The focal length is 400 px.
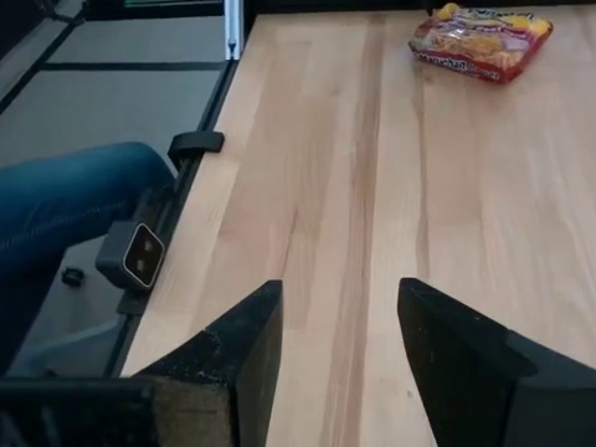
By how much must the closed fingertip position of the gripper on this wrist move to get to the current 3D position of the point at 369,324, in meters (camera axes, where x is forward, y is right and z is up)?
(0.194, 0.043, -0.057)

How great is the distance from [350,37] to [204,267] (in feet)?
1.173

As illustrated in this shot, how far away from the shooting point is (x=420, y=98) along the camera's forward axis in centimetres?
43.9

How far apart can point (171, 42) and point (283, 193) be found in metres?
2.075

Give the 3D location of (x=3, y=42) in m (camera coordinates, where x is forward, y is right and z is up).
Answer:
(2.226, -1.633, 1.000)

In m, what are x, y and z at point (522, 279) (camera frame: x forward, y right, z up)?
(0.309, 0.174, -0.044)

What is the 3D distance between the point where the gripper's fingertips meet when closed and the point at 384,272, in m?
0.226

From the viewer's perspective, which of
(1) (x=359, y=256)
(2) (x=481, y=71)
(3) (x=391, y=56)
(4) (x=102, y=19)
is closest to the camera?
(1) (x=359, y=256)

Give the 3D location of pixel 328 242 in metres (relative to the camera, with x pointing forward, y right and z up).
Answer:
(0.348, 0.026, -0.017)

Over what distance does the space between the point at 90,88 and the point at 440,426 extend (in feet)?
7.544

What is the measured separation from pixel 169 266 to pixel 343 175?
0.181 m

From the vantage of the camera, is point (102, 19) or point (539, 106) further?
point (102, 19)

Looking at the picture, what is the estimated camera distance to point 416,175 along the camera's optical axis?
37.9 cm

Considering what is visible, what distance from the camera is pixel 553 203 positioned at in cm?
34.4

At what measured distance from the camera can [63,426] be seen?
3.6cm

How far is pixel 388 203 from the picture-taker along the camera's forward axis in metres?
0.364

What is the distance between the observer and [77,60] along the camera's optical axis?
7.104 feet

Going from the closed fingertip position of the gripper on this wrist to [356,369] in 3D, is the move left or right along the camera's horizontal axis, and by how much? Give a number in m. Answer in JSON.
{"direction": "right", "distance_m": 0.031}

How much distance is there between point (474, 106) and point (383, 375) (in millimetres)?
299

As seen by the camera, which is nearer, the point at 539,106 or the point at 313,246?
the point at 313,246

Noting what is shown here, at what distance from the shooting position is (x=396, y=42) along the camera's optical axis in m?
0.501

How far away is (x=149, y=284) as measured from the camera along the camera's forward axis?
33.3 centimetres

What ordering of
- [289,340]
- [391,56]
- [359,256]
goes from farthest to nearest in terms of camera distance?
[391,56] > [359,256] > [289,340]

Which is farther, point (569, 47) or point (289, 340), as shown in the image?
point (569, 47)

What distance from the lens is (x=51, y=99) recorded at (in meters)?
1.976

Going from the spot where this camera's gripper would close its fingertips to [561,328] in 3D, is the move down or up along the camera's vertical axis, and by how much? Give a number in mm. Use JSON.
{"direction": "down", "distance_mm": 56}

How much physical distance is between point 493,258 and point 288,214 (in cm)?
17.7
